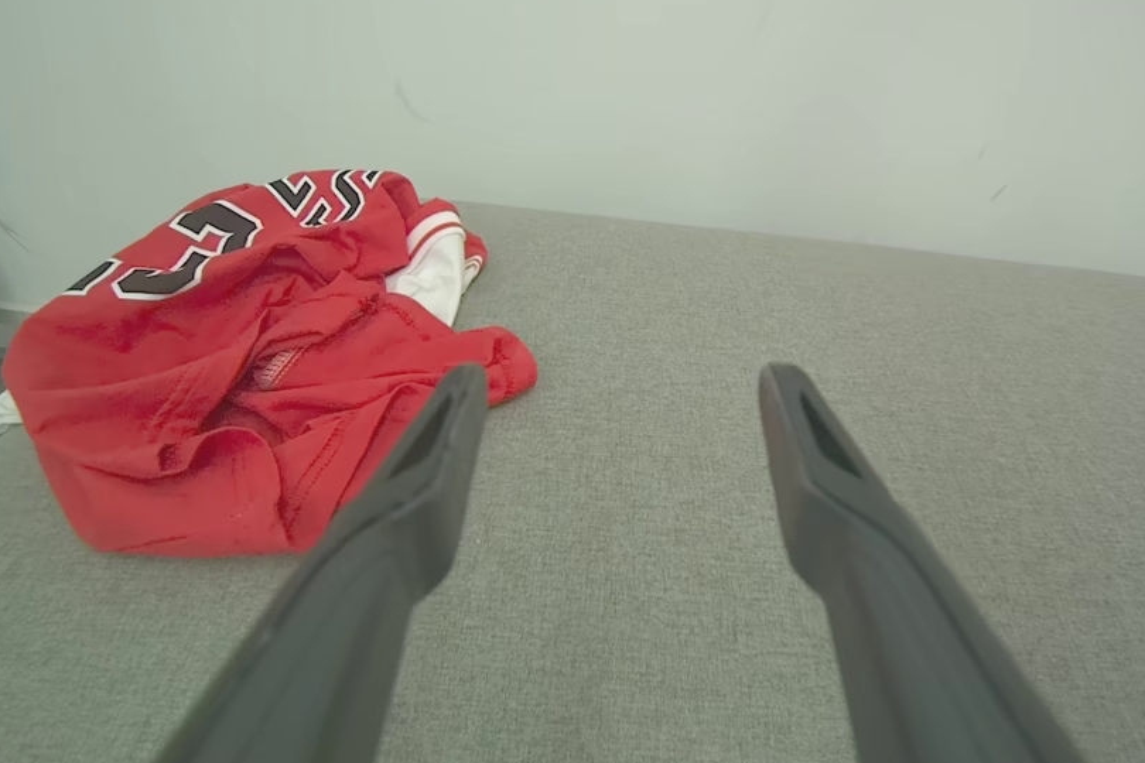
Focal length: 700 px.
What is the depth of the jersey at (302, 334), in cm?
30.4
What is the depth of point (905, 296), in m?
0.44
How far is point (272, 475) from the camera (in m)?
0.26
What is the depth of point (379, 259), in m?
0.37
